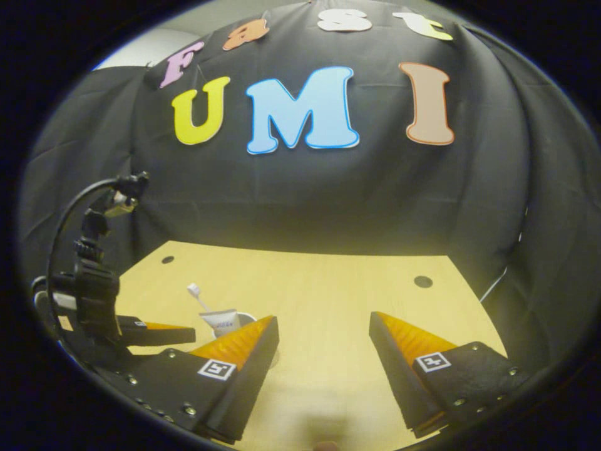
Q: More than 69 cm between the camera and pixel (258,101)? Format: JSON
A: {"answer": false}
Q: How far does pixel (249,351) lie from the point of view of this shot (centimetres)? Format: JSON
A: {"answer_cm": 9.3}
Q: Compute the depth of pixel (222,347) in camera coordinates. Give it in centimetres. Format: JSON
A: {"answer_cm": 9.3}
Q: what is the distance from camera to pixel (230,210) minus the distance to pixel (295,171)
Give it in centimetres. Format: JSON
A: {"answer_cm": 11.8}
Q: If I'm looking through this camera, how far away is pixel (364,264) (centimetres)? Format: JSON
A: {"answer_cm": 52.2}
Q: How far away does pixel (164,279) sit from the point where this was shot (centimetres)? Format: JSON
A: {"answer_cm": 46.6}
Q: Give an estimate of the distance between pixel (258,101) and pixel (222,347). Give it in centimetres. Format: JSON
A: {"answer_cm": 65.7}
